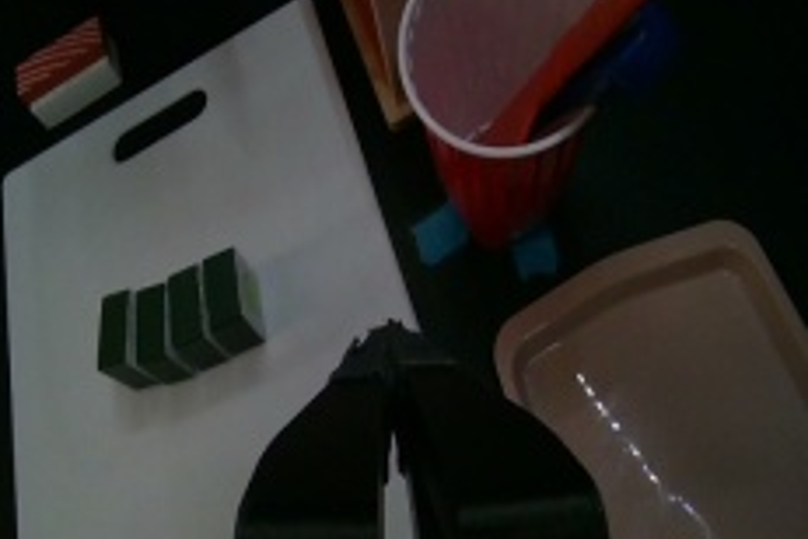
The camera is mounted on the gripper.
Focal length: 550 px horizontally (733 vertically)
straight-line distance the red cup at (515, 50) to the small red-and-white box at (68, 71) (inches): 13.8
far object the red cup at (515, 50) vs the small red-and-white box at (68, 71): small red-and-white box
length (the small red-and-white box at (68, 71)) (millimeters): 80
